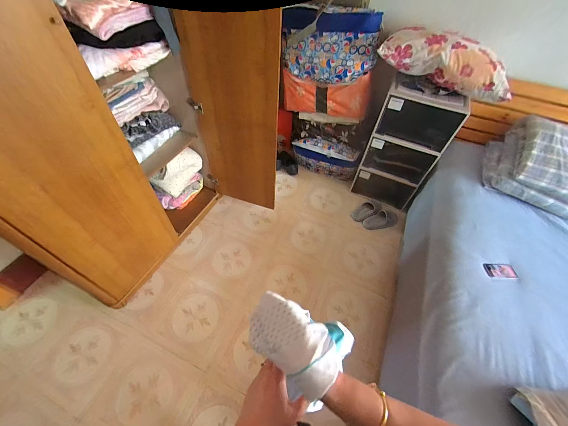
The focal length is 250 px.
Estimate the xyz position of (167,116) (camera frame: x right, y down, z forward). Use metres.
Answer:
(-0.686, -0.569, 1.474)

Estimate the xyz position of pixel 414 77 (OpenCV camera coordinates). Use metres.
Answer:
(0.727, -0.758, 1.398)

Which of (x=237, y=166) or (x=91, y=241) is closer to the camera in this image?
(x=91, y=241)

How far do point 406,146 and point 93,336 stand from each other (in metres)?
2.200

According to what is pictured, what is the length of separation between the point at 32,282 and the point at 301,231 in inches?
67.73

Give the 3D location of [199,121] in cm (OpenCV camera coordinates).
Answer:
(-49.4, -53.5, 146.8)

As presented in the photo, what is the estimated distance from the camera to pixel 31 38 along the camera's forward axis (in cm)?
68.7

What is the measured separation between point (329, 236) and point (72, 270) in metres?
1.474

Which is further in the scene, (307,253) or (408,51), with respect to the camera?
(307,253)

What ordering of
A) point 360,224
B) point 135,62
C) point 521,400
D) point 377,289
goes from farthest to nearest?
point 360,224 > point 377,289 > point 135,62 > point 521,400

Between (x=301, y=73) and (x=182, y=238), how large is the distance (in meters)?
1.368

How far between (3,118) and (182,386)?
1.295 metres

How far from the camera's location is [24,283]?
1.481 metres

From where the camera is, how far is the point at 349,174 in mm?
2079

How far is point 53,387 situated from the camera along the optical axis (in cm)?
120.8

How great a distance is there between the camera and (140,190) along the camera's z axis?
1.215 metres

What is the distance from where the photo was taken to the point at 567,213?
1446 millimetres

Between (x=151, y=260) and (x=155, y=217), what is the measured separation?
31.1 centimetres

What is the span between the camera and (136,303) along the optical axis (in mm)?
1453

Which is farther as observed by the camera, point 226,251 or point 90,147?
point 226,251

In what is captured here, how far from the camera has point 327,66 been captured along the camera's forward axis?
5.059ft

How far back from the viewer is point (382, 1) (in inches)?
58.35

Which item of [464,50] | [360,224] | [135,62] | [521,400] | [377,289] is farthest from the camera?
[360,224]
